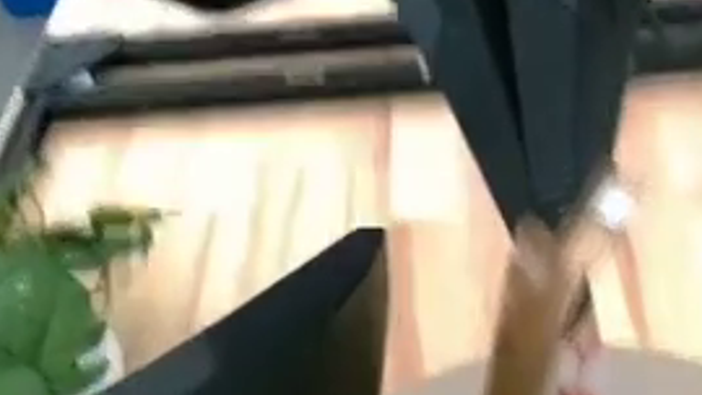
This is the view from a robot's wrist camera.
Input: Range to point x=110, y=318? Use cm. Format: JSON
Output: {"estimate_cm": 52.9}
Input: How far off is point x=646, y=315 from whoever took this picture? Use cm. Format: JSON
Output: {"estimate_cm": 46.7}
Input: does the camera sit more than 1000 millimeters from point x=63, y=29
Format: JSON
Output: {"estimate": false}
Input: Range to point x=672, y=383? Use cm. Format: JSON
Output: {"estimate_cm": 43.9}
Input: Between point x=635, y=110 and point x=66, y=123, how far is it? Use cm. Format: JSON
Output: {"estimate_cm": 41.3}
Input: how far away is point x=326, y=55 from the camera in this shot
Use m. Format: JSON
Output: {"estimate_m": 0.639}
